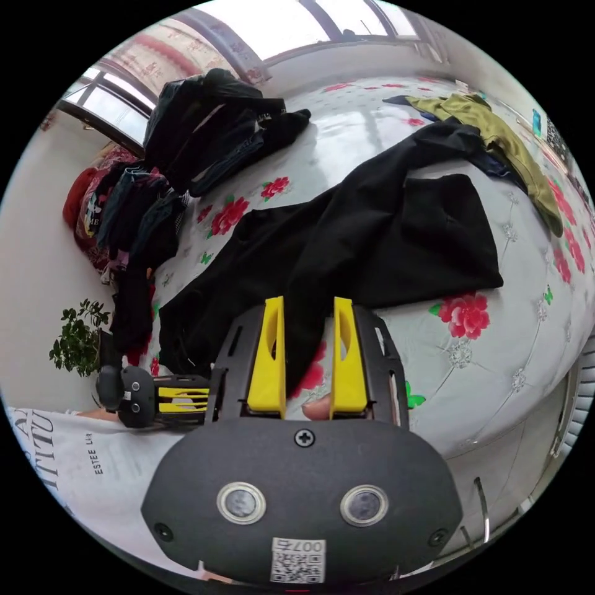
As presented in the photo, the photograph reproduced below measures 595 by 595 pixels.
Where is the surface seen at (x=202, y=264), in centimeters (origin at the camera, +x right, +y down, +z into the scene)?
(-26.9, -10.5, 43.5)

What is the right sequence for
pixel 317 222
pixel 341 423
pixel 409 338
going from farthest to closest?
pixel 317 222
pixel 409 338
pixel 341 423

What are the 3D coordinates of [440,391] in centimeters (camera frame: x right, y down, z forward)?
(18.0, 11.2, 15.8)

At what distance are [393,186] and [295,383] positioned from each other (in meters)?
0.35

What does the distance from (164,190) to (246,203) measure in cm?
43.7

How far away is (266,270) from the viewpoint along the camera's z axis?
306 millimetres

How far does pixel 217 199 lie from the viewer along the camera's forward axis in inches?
20.42

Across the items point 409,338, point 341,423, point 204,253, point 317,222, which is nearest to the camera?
point 341,423

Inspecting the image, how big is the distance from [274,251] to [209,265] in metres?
0.18

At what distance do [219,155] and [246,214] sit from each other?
12.56 inches

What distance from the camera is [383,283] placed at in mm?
221

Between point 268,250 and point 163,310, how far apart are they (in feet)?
1.03

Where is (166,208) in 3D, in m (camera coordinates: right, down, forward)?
(-0.524, -0.371, 0.509)

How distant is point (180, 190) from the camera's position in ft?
1.59

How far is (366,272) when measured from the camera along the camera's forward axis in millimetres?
233

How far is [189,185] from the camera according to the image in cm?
48.6

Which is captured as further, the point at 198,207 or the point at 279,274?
the point at 198,207

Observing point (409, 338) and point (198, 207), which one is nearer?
point (409, 338)

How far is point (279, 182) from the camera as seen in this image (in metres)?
0.39

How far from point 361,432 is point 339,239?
0.23 meters

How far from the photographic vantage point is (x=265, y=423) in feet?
0.16

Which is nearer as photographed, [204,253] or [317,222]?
[317,222]

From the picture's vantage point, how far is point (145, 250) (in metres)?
0.55
